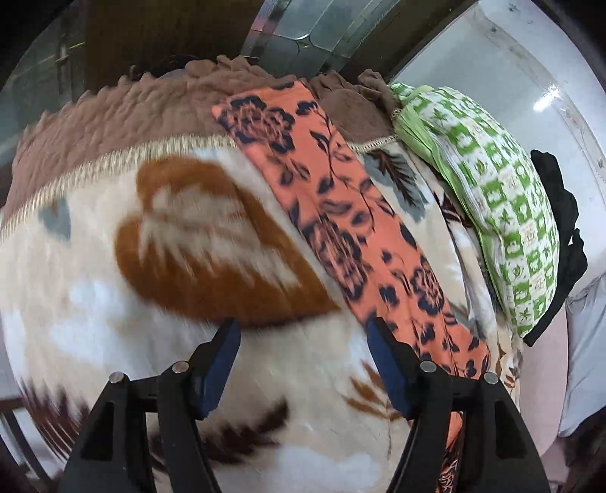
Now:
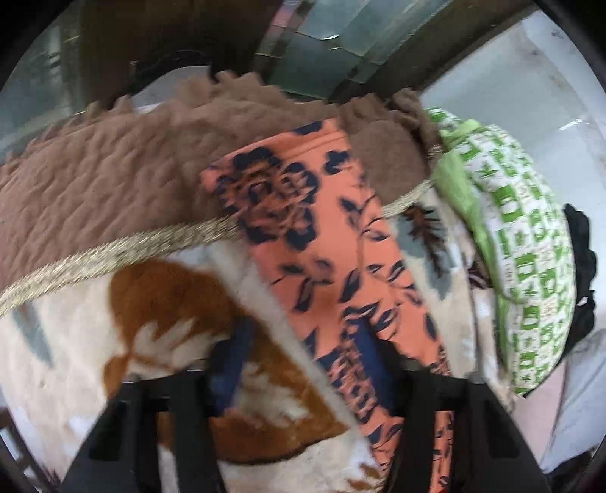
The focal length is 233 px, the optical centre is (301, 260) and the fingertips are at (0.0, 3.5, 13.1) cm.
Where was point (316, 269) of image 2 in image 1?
[295, 168]
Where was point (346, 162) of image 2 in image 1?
[315, 108]
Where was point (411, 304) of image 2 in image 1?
[384, 213]
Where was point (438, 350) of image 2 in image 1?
[420, 259]
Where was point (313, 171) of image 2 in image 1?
[289, 113]
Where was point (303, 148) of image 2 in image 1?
[281, 98]
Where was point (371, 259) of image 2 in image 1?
[341, 172]
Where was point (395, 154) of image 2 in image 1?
[358, 112]
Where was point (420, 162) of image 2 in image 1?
[384, 122]
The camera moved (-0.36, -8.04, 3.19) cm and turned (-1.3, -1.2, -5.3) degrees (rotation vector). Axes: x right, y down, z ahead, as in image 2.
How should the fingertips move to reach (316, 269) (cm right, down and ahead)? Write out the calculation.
Same point in image 1: (295, 168)
Lens distortion: small
Corrected for the turn = (295, 168) rotated by (1.3, 1.2, 5.3) degrees = (309, 162)
Shift in y = 162 − 269 = -107 px
Pixels from centre = 162 − 260 = -98 px
Depth = (focal length × move down − pixels from centre × move ahead) ÷ shift = (233 × (-8.04) − (-98) × 3.19) ÷ (-107) = (-1873.32 − (-312.62)) ÷ (-107) = -1560.7 ÷ (-107) = 14.6 cm
Right of the camera = (x − centre x) × depth ÷ focal length = (316 − 301) × 14.6 ÷ 233 = 0.9 cm
Down from the camera = (y − centre y) × depth ÷ focal length = (269 − 260) × 14.6 ÷ 233 = 0.6 cm
Offset = (right, down, depth) − fingertips = (0.9, 0.6, 14.6) − (0.0, 3.5, 13.1) = (0.9, -2.9, 1.5) cm
Would the fingertips close on that exact spot? no
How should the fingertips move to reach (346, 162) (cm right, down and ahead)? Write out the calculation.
Same point in image 1: (315, 108)
Lens distortion: too large to triangulate
Depth by eye ≈ 16.3 cm
Right of the camera ≈ 3.4 cm
Down from the camera ≈ -7.5 cm
Offset = (right, down, depth) − fingertips = (3.4, -7.5, 16.3) − (0.0, 3.5, 13.1) = (3.4, -11.0, 3.2) cm
Would the fingertips close on that exact spot? no
